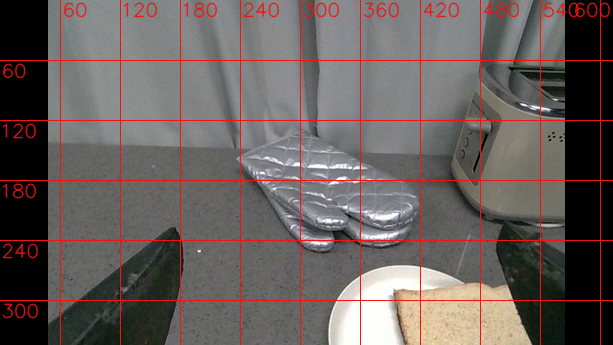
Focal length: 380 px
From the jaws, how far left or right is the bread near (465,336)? 15.1 cm to the right
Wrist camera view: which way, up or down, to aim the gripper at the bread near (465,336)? down
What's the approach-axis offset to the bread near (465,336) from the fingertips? 15.3 cm
